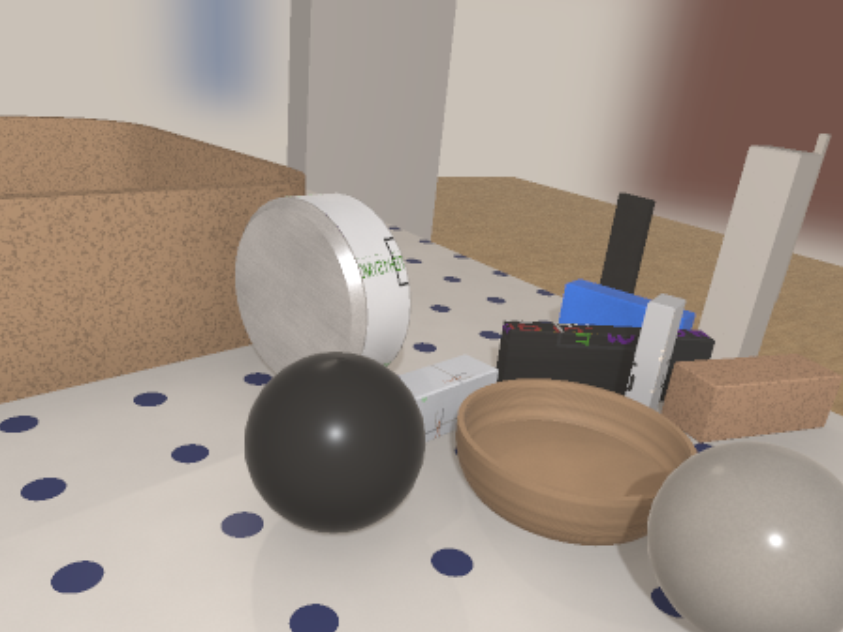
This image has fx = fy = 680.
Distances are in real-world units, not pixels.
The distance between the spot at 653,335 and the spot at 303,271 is 15 centimetres.
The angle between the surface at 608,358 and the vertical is 0°.
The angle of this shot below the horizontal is 20°.
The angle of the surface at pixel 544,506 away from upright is 6°.
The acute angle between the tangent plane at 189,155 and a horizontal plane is 90°.
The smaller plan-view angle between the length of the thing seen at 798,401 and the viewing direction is 67°.
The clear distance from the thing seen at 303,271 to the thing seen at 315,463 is 4 centimetres.
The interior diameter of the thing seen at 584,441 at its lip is 8 centimetres.
